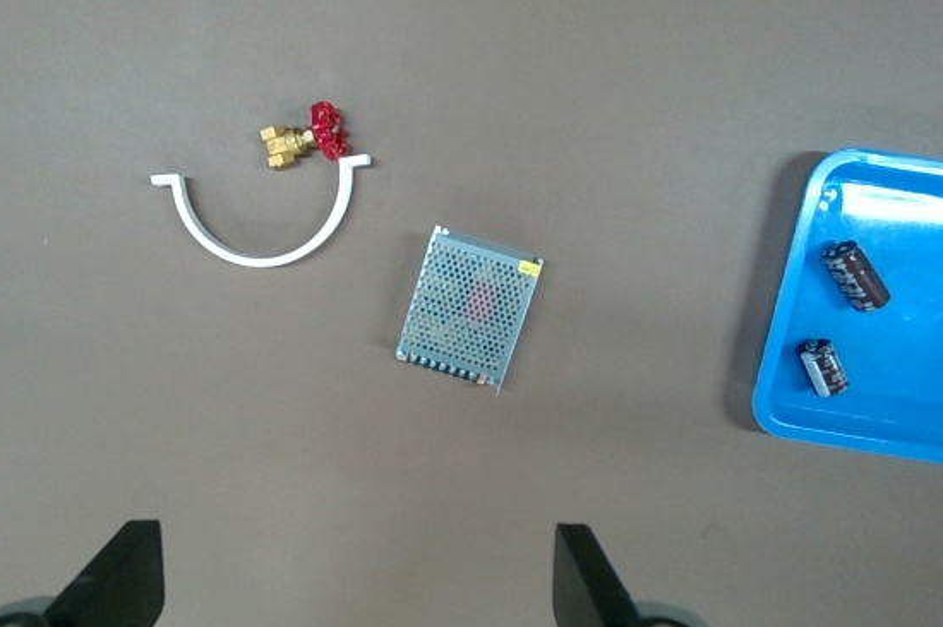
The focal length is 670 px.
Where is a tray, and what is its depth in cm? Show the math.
Pixel: (880, 199)
Edge pixels: (845, 446), (890, 153)
Apparent span = √((890 − 845)² + (446 − 153)²) = 296 px
Actual span ≈ 26.4 cm
Distance = focal length × actual span ÷ apparent span = 670 × 26.4 ÷ 296 = 59.8 cm
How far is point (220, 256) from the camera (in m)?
0.607
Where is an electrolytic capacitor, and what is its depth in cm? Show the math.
Pixel: (846, 259)
Edge pixels: (835, 245), (877, 308)
Apparent span = √((877 − 835)² + (308 − 245)²) = 76 px
Actual span ≈ 6.6 cm
Distance = focal length × actual span ÷ apparent span = 670 × 6.6 ÷ 76 = 58.2 cm
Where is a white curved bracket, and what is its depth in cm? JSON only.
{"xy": [167, 180], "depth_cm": 59.7}
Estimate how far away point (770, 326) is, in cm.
59.0
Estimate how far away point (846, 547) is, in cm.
65.1
